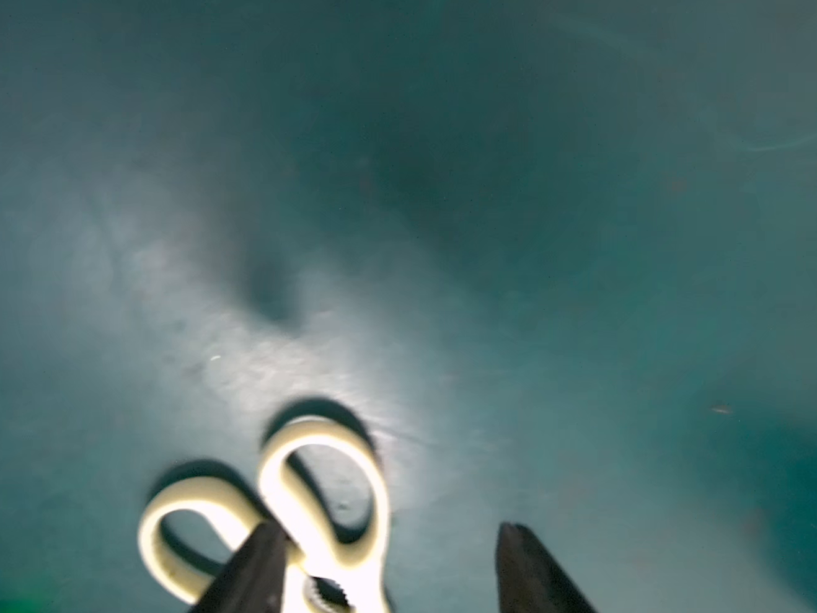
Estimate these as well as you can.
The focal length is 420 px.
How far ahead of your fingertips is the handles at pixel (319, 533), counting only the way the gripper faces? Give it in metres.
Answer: 0.037
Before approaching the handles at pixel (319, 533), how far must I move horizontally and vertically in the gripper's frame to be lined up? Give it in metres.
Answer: left 0.026 / down 0.043
